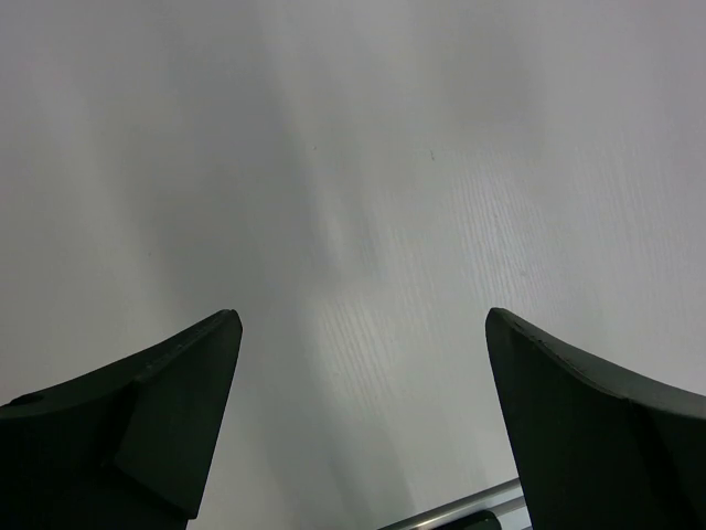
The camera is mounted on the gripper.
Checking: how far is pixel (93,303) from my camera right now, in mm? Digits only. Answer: 299
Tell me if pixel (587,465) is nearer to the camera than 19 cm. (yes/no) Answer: Yes.
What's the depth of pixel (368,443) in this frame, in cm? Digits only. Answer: 34
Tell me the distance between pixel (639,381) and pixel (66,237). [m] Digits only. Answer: 0.33
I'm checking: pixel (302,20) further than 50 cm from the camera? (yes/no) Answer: No.
